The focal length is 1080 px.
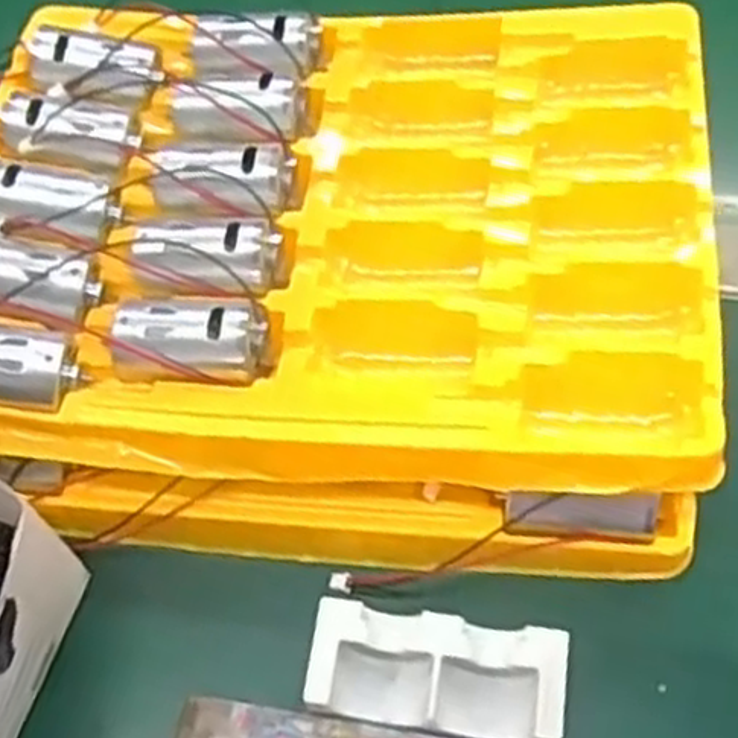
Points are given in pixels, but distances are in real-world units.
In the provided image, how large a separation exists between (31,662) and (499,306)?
226mm

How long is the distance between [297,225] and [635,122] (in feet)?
0.513

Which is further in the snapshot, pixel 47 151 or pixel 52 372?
pixel 47 151

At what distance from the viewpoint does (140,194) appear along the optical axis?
48.1 cm

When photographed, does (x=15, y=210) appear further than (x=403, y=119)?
No

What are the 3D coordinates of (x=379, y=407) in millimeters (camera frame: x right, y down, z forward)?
(4, 15, 424)

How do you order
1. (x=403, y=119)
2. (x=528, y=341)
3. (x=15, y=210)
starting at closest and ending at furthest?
(x=528, y=341) → (x=15, y=210) → (x=403, y=119)

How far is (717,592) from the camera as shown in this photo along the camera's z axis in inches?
19.77

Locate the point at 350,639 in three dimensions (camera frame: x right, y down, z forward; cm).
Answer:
(-0.7, 10.1, 40.6)

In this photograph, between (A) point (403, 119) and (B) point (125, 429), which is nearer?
(B) point (125, 429)

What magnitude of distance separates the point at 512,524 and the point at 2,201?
254 millimetres

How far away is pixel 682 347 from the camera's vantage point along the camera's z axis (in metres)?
0.404

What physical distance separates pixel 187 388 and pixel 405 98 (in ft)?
0.578

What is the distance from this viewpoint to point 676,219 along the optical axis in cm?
45.1

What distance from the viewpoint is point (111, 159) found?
492 mm

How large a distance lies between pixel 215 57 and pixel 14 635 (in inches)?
11.30

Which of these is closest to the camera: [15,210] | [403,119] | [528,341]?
[528,341]

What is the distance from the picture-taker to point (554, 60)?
0.500 metres

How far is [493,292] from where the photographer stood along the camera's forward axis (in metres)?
0.434

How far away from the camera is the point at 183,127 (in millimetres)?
501

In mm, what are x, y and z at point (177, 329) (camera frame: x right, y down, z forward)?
(-77, -16, 429)

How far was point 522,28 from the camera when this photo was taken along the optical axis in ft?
1.667

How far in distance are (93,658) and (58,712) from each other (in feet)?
0.080
